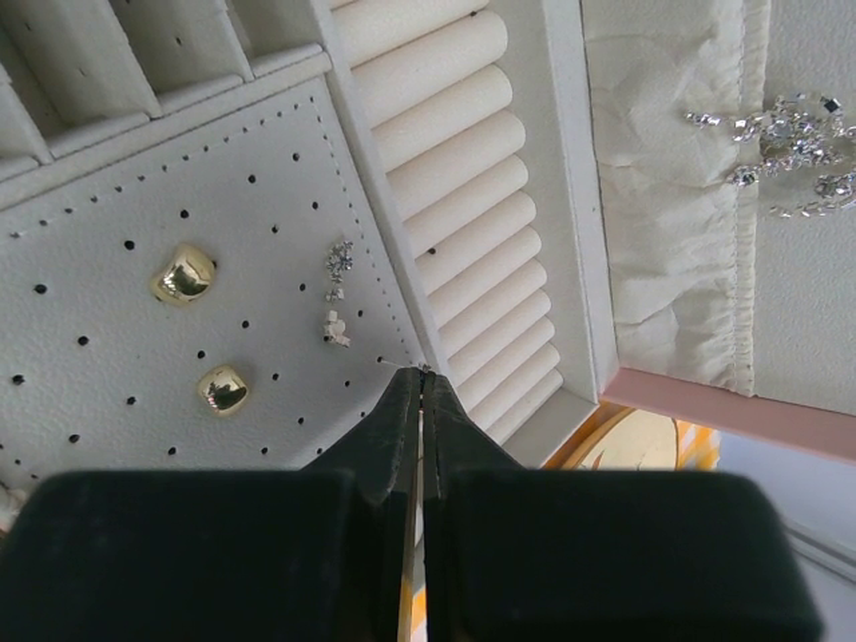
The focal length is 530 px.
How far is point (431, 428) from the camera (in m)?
0.10
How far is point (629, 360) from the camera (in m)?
0.23
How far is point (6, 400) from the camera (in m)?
0.09
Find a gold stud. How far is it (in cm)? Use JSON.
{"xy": [185, 280], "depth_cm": 10.6}
